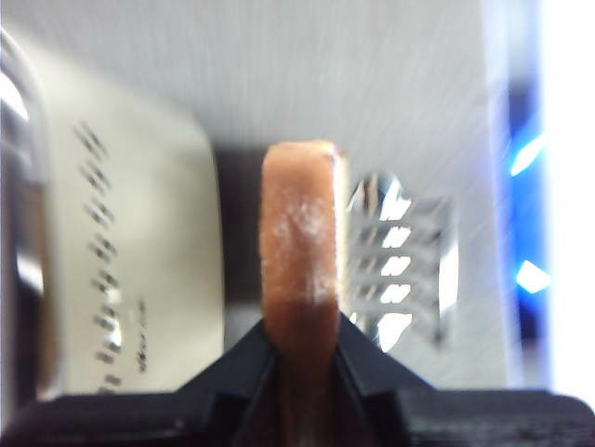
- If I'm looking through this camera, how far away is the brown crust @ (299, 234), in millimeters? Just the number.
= 92
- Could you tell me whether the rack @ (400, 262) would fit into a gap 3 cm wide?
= No.
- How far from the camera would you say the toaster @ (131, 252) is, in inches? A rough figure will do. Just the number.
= 7
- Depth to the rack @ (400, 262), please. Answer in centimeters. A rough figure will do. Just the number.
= 29
